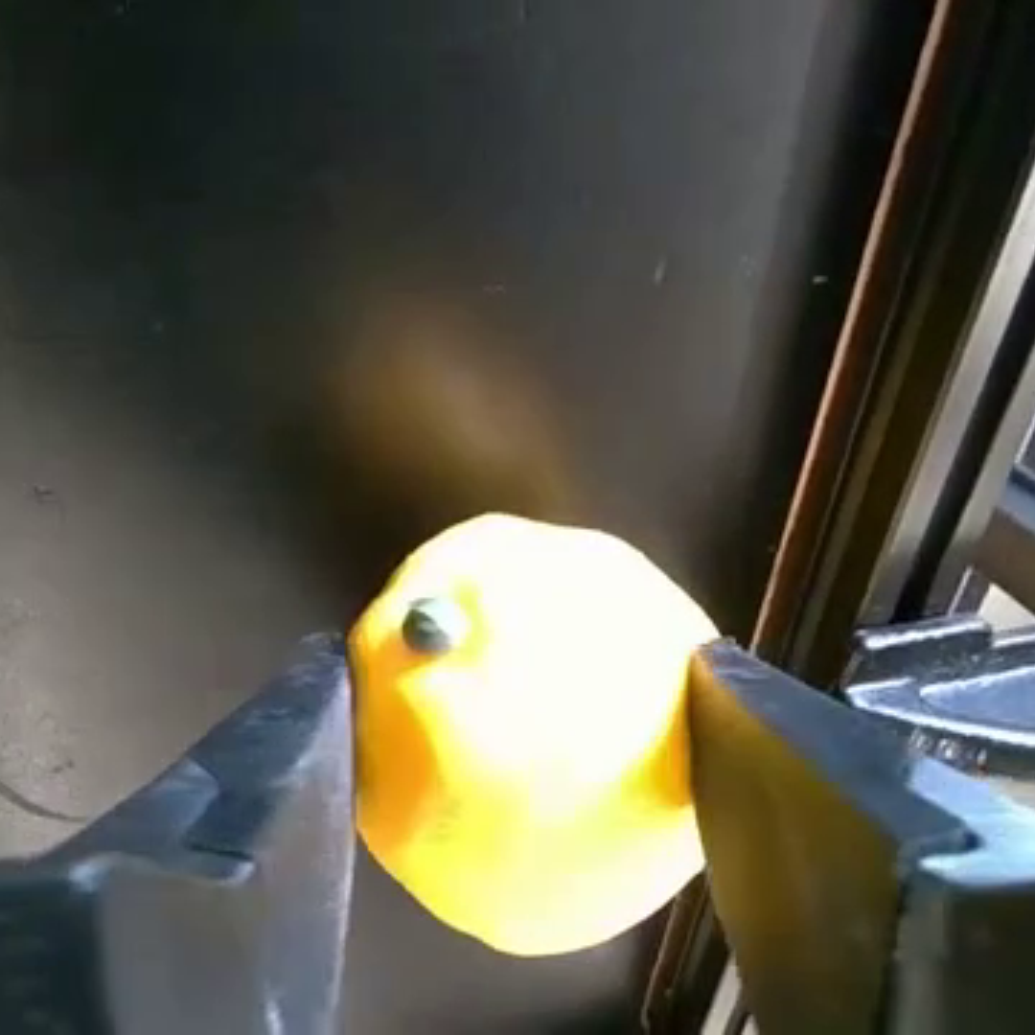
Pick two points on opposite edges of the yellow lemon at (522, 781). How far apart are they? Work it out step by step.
Real span ≈ 4.8 cm
Endpoints: (512, 953), (539, 525)
Apparent span = √((539 − 512)² + (953 − 525)²) = 429 px
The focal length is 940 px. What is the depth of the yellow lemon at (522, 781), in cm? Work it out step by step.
Depth = focal length × real span / apparent span = 940 × 4.8 / 429 = 10.5 cm
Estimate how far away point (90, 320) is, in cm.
10.0
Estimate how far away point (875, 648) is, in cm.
14.8
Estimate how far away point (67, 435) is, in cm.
10.6
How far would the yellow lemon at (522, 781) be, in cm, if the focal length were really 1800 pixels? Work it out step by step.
Depth = focal length × real span / apparent span = 1800 × 4.8 / 429 = 20.1 cm
